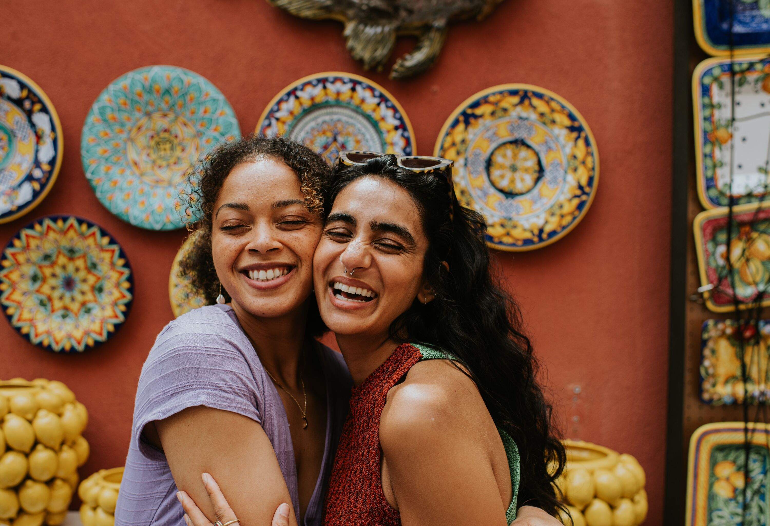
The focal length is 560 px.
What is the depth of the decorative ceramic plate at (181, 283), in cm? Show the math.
Opposite edges: (185, 239), (196, 308)
True size ≈ 31.2 cm
Size in pixels = sqrt((196 - 185)^2 + (308 - 239)^2) = 70 px
Depth = focal length * true size / size in pixels = 560 * 31.2 / 70 = 249.6 cm
